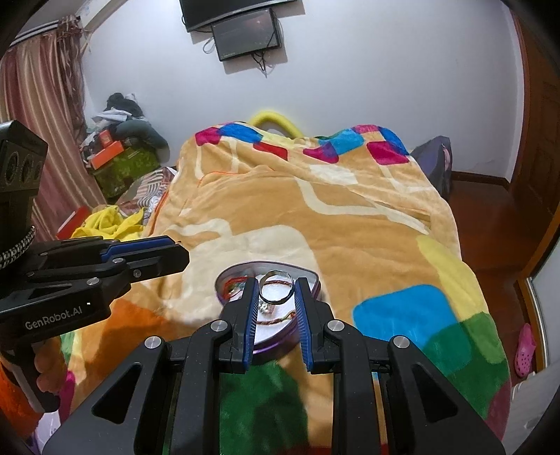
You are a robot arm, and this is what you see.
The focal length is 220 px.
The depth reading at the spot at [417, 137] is 1.13 m.
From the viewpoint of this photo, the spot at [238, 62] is 1.06 m away.
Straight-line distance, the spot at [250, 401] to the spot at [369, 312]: 0.13 m.
